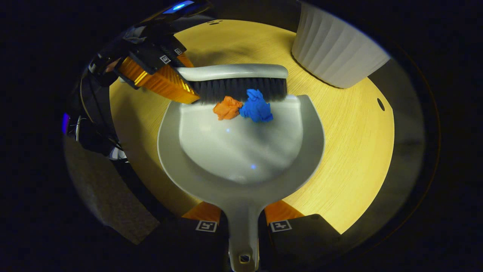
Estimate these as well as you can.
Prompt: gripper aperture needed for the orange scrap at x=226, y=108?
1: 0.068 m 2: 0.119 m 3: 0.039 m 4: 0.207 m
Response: 3

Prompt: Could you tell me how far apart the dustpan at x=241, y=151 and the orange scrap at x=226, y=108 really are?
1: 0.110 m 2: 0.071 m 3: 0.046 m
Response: 2

